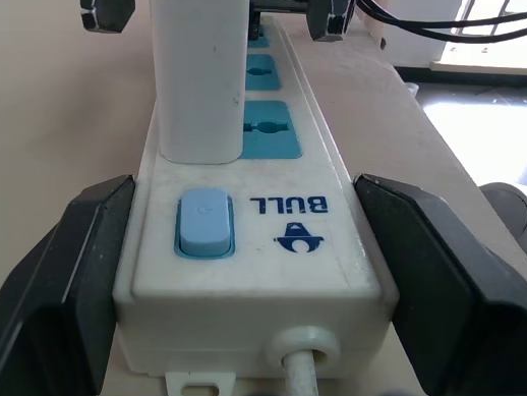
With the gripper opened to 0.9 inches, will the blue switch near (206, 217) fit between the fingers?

Yes.

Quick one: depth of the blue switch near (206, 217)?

The depth is 3.5 inches.

